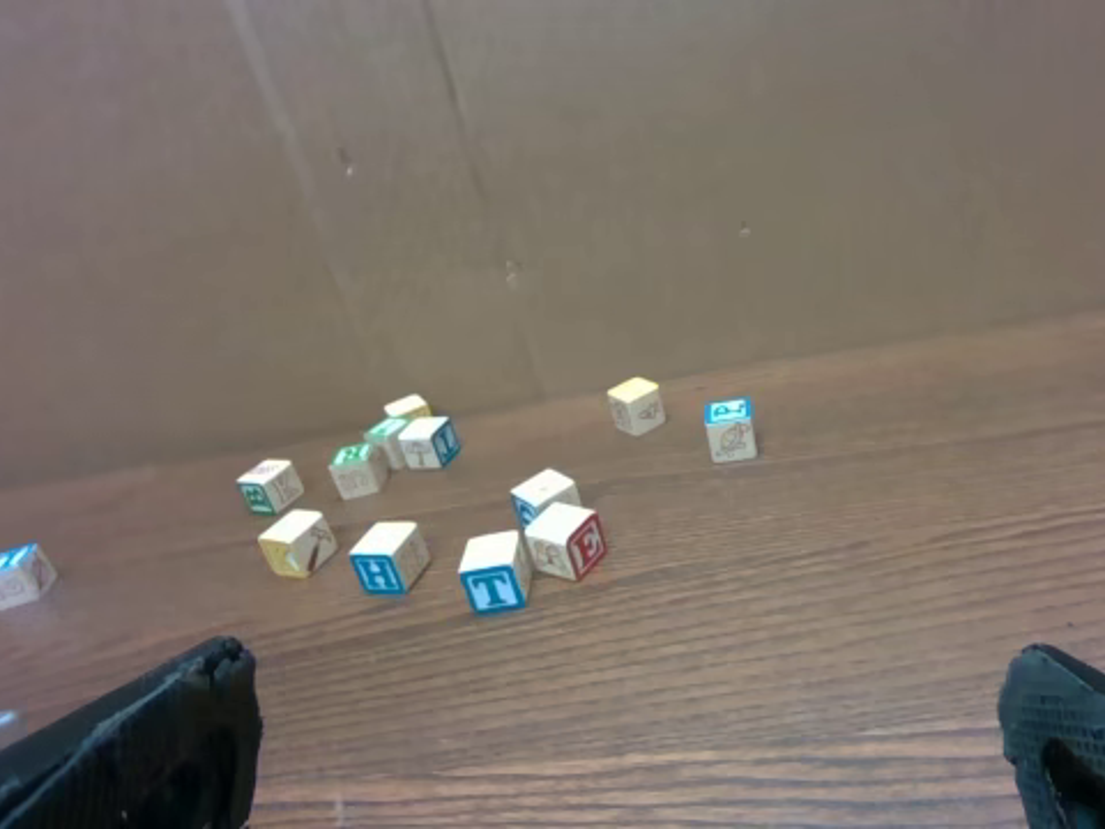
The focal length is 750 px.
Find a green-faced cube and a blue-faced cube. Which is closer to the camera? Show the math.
Green-faced cube: pixel (272, 487), depth ≈ 55.7 cm
Blue-faced cube: pixel (390, 553), depth ≈ 42.6 cm
Depths: 42.6 < 55.7
Closer to the camera: blue-faced cube
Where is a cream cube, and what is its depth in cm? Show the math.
Location: (636, 404)
Opposite edges: (628, 380), (645, 432)
Apparent size = √((645 − 628)² + (432 − 380)²) = 55 px
True size ≈ 4.1 cm
Depth = focal length × true size / apparent size = 750 × 4.1 / 55 = 55.9 cm
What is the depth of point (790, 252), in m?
0.588
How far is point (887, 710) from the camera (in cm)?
29.8
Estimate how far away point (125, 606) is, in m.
0.492
